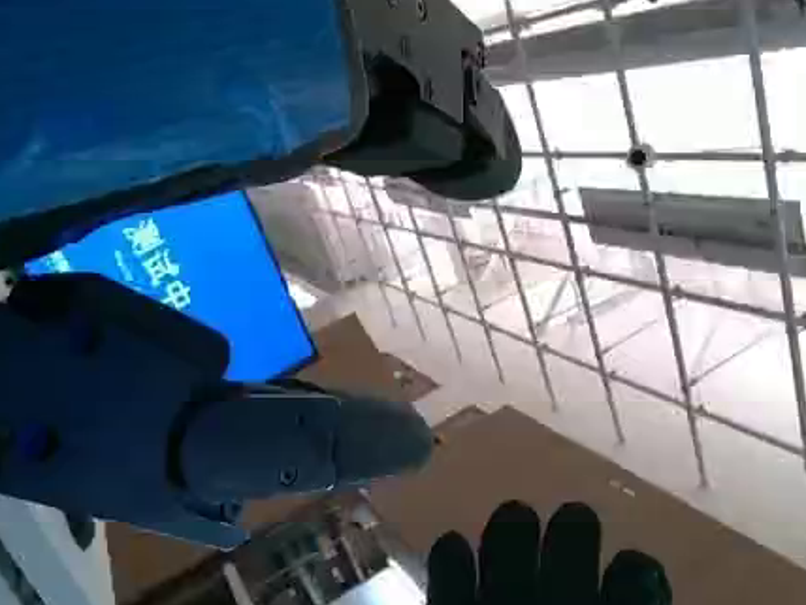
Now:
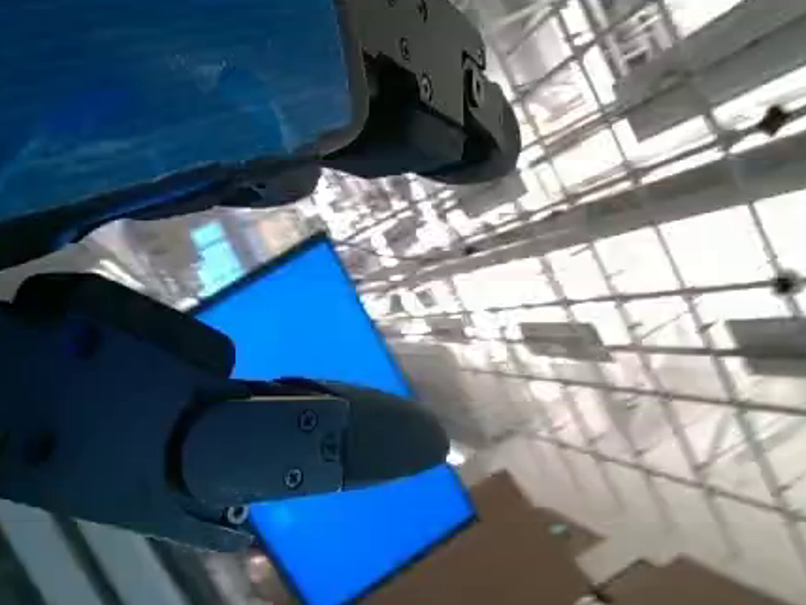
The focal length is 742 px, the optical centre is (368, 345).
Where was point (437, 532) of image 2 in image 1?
[277, 369]
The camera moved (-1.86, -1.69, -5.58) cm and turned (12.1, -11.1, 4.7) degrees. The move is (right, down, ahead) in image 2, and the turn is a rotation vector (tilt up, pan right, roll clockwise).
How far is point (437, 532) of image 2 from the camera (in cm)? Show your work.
In image 1: (277, 369)
Lens distortion: small
Corrected for the turn = (277, 369) rotated by (-12.1, 11.1, -4.7) degrees = (430, 531)
Parallax in x = 430 - 437 = -7 px, too small to triangulate
Depth ≈ 124.3 cm
